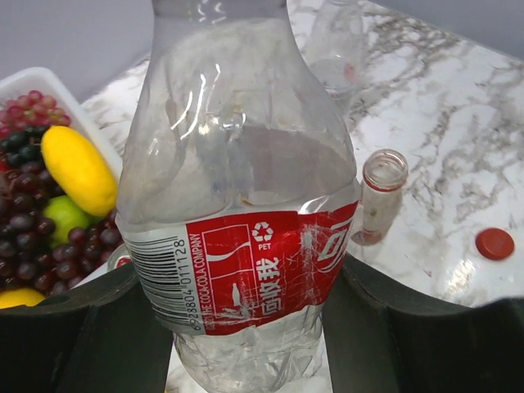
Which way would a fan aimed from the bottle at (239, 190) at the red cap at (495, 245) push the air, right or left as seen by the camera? Right.
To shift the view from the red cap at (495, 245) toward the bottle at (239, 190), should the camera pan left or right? Left.
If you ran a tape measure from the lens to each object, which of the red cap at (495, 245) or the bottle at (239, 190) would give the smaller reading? The bottle.
